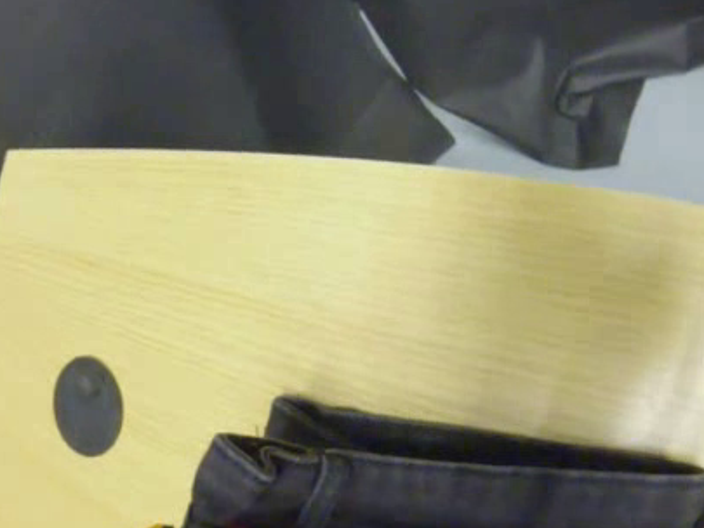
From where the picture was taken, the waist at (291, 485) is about five inches away.
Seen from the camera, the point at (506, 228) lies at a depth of seven inches.
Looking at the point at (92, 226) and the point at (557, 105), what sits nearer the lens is the point at (92, 226).
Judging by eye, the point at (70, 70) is thirteen inches from the camera.
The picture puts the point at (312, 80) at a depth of twenty-five inches.
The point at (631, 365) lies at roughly six inches from the camera.
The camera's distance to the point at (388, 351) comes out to eight inches.
